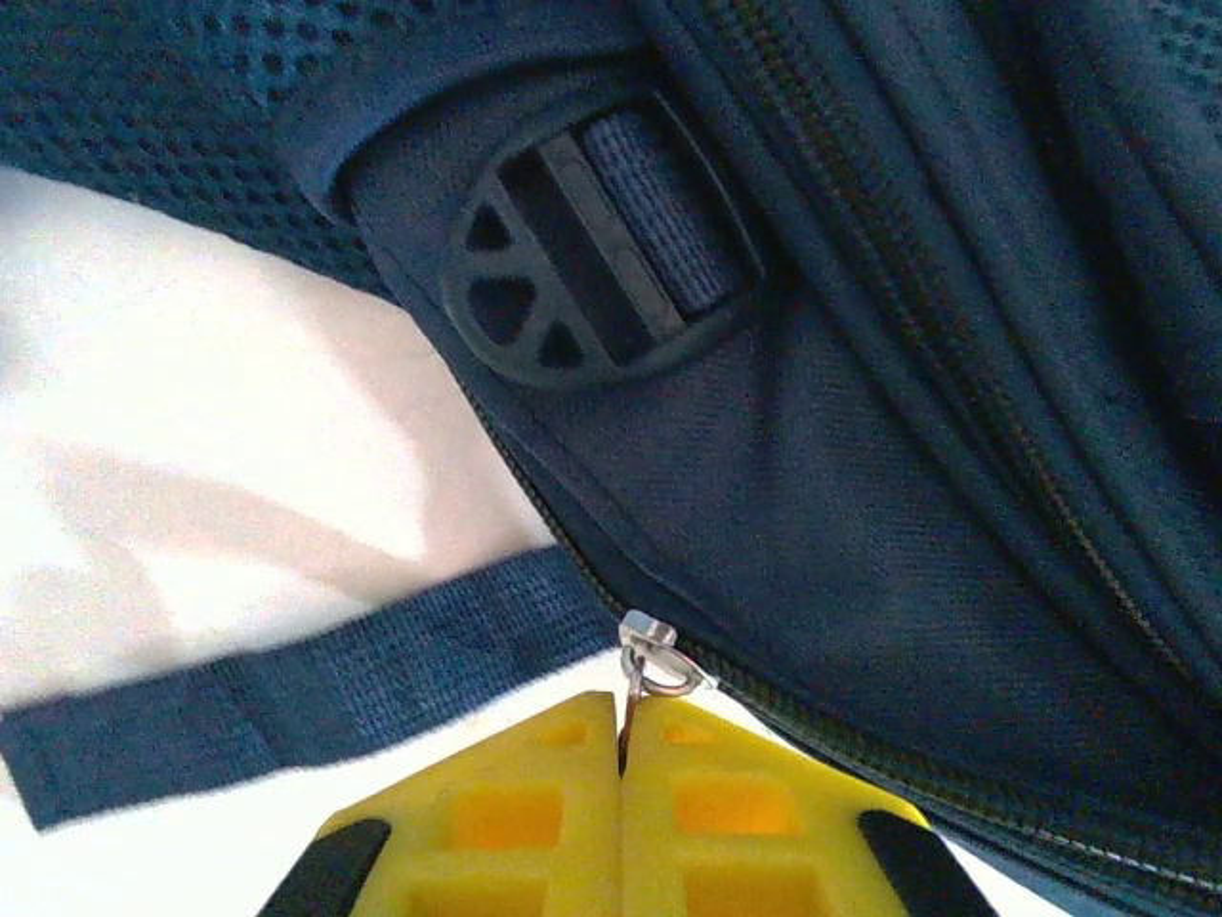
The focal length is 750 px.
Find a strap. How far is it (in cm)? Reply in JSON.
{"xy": [337, 696], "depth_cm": 14.1}
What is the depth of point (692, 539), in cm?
9.8
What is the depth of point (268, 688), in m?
0.14
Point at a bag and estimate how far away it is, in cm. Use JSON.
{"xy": [690, 220], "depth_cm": 8.7}
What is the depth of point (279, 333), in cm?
13.4
